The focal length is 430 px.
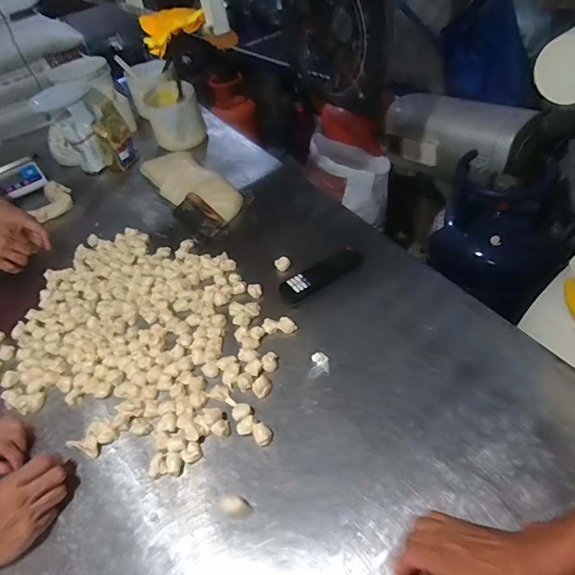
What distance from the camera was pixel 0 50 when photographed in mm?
1677

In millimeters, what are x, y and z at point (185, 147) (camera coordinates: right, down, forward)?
(-298, -408, 1247)

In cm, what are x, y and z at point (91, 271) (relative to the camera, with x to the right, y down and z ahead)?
(-41.9, -3.5, 91.5)

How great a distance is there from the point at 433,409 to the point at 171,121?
99.7cm

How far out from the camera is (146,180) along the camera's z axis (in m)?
1.18

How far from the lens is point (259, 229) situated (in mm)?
934

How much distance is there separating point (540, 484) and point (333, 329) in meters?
0.34

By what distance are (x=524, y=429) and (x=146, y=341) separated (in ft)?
1.94

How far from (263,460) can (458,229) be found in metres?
0.73

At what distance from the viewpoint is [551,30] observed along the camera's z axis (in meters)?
1.17

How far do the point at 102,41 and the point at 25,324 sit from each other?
7.027 ft

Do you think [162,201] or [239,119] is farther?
[239,119]

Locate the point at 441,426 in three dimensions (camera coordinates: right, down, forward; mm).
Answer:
(206, 185, 572)

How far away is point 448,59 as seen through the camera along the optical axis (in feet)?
4.21

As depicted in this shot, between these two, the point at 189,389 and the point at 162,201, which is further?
the point at 162,201

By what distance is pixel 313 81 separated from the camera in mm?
1137

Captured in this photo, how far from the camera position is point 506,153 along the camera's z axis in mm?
1163

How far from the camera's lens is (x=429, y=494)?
0.52 m

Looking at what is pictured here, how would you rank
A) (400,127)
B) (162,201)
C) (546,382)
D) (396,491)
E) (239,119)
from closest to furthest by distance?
(396,491), (546,382), (162,201), (400,127), (239,119)

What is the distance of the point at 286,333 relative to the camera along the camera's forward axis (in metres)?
0.72

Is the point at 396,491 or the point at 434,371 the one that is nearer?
the point at 396,491

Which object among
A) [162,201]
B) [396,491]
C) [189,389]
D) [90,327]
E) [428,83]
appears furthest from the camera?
[428,83]

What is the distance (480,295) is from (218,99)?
2.03m
